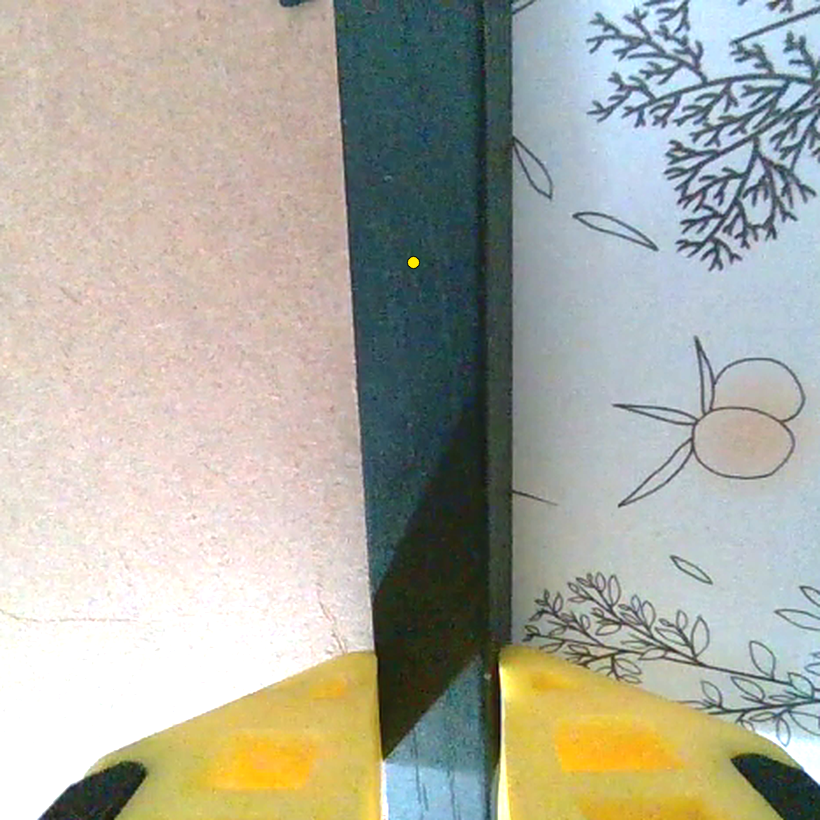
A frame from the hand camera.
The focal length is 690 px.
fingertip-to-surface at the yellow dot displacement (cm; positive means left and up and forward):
[0.3, 5.5, 1.1]
